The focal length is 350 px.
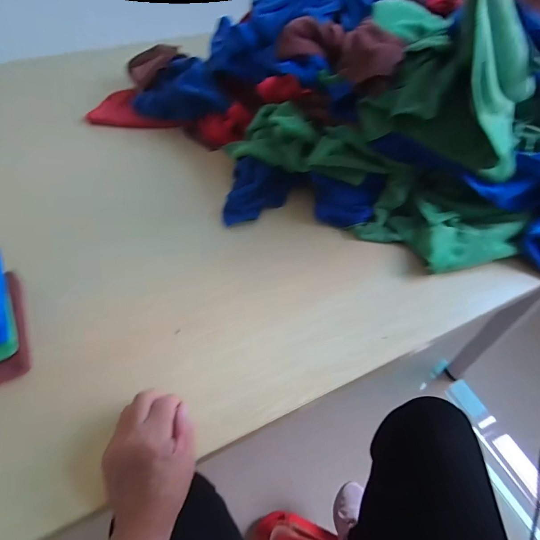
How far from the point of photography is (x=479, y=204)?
0.552 meters

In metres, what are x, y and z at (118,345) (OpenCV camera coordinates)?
(-0.277, 0.138, 0.642)

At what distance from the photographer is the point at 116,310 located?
650mm

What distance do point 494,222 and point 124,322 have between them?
66.1 centimetres

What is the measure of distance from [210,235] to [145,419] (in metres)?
0.329

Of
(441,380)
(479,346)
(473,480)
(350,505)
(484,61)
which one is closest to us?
(484,61)

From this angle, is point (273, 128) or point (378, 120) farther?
point (273, 128)

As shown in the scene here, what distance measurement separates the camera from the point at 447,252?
514 millimetres

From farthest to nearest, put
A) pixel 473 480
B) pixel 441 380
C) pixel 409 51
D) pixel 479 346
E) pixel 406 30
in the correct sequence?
pixel 441 380
pixel 479 346
pixel 406 30
pixel 409 51
pixel 473 480

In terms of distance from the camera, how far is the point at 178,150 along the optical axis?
2.475ft

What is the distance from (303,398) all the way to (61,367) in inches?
16.26

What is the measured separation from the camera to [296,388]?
421mm

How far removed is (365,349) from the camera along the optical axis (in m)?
0.459

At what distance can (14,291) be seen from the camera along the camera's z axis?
484 millimetres

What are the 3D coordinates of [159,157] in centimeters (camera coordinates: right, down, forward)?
(-23.5, -23.9, 74.6)

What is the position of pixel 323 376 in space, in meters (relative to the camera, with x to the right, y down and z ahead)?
(0.066, 0.131, 0.433)

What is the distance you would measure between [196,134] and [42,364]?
1.776ft

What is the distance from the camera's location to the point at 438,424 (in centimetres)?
55.4

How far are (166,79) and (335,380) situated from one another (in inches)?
28.67

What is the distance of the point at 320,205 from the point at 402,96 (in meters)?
0.199

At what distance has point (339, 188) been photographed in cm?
58.6

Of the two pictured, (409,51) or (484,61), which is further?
(409,51)

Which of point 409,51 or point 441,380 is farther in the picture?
point 441,380
